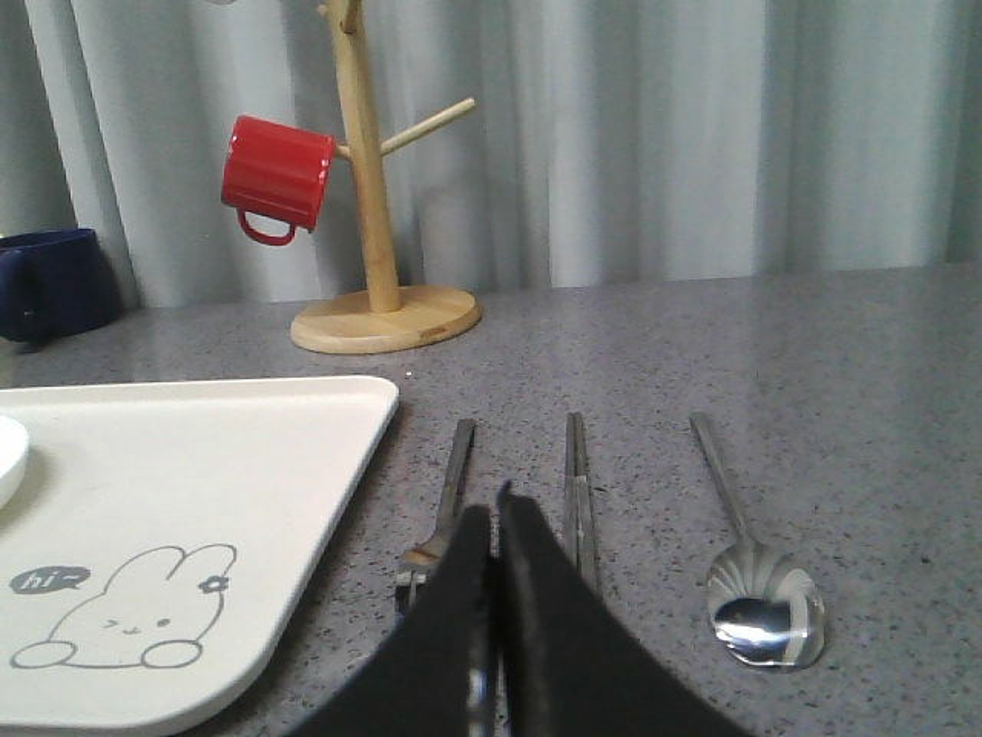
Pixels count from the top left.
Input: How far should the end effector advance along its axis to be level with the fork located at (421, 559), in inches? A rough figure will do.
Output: I'd say 5 in.
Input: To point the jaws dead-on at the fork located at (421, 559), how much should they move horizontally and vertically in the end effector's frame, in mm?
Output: It's 27 mm to the left and 95 mm down.
